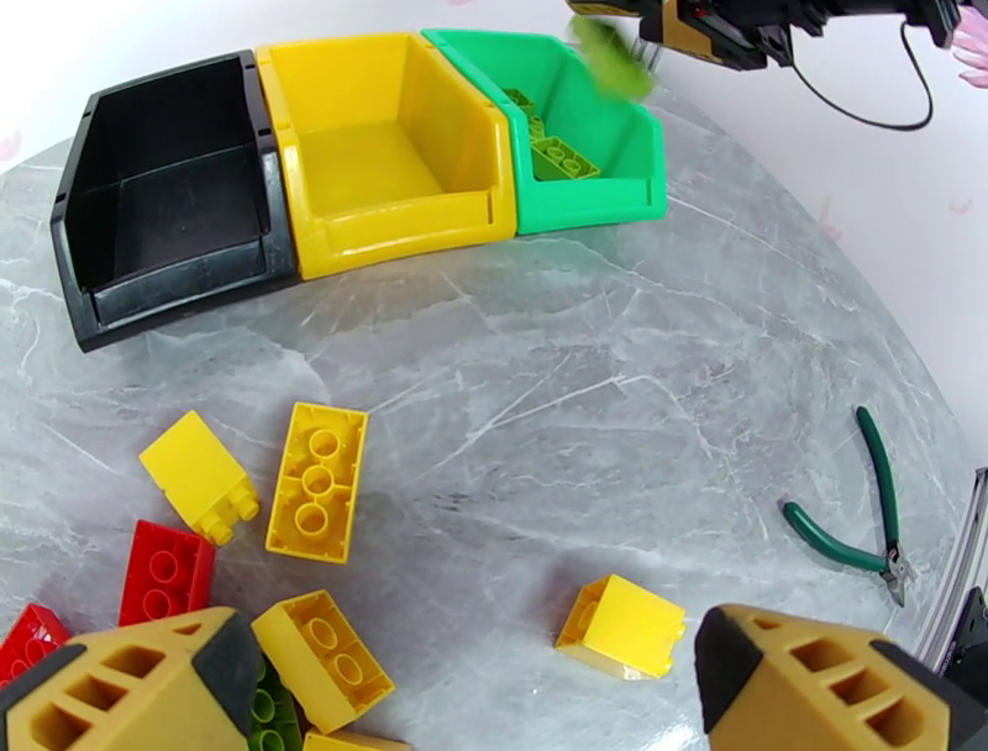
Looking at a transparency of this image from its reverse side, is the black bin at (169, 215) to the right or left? right
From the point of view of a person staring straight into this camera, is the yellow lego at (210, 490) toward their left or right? right
